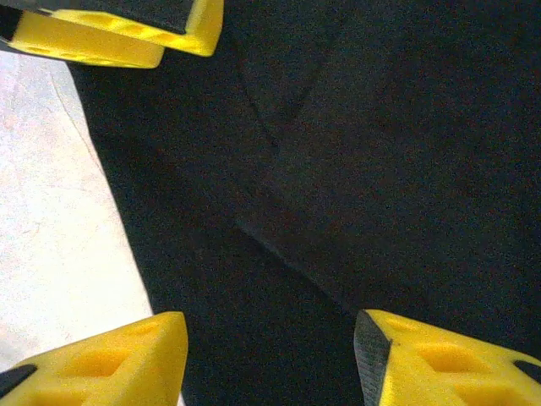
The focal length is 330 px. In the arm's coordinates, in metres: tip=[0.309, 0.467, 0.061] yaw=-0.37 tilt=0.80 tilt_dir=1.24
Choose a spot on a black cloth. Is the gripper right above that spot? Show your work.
Black cloth: at (335, 167)
Spot straight below the gripper: (275, 327)
Gap right in the picture ≈ 0.027 m
Gap up in the picture ≈ 0.067 m
Picture right, in the arm's axes = (cos(yaw), sin(yaw)) = (cos(-0.37), sin(-0.37)) = (0.932, -0.362)
Picture up, in the arm's axes = (-sin(yaw), cos(yaw)) = (0.362, 0.932)
Move = gap right * picture right + gap up * picture up = 0.027 * (0.932, -0.362) + 0.067 * (0.362, 0.932) = (0.049, 0.053) m
Target = tip + move = (0.309, 0.467) + (0.049, 0.053) = (0.358, 0.520) m
Distance to move = sqrt(0.049^2 + 0.053^2) = 0.072 m
Lined up (within 0.02 m)? 0.072 >= 0.02, so no
